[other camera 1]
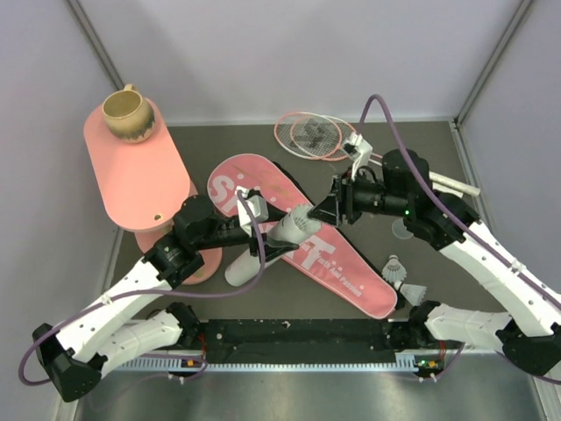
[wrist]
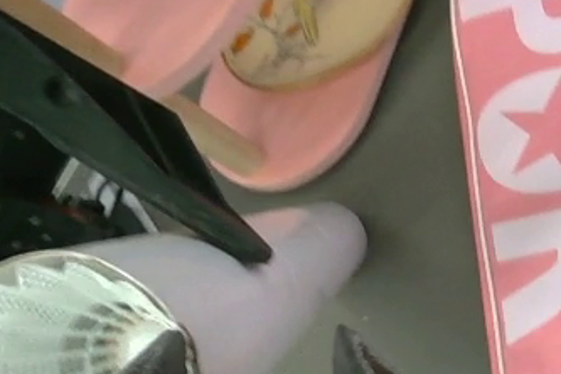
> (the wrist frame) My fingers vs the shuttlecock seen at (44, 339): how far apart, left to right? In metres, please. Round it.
0.05 meters left
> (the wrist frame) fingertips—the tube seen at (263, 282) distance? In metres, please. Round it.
0.06 meters
